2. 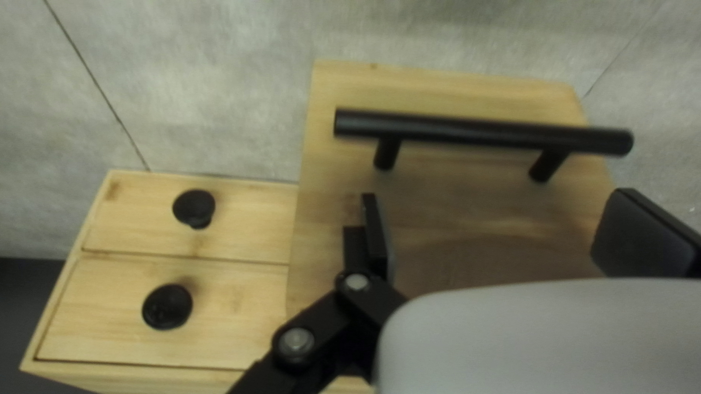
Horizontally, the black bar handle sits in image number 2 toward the right.
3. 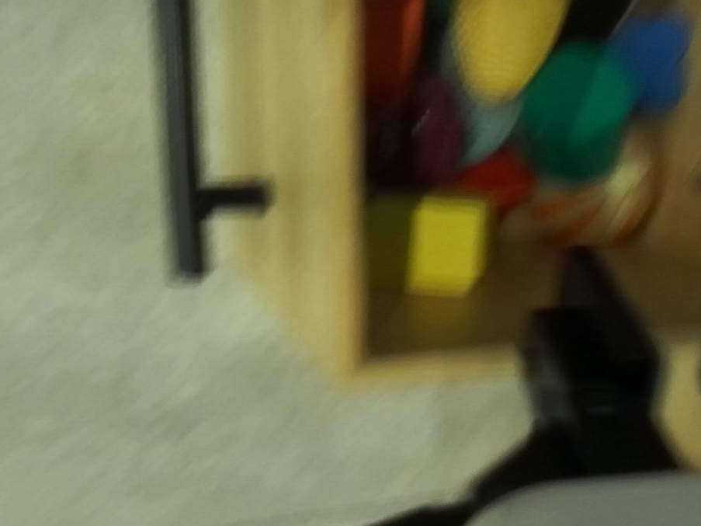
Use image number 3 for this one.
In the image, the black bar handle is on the left.
